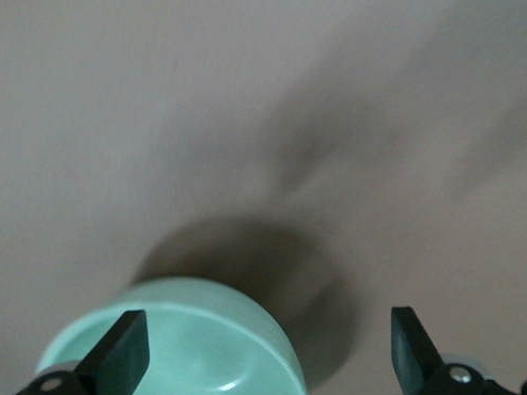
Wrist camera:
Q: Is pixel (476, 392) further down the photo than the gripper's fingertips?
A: Yes.
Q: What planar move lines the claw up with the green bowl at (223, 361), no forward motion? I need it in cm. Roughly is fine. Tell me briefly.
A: Roughly 3 cm to the left and 6 cm down.
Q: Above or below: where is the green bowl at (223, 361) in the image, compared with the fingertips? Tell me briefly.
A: The green bowl at (223, 361) appears below the fingertips in the image.
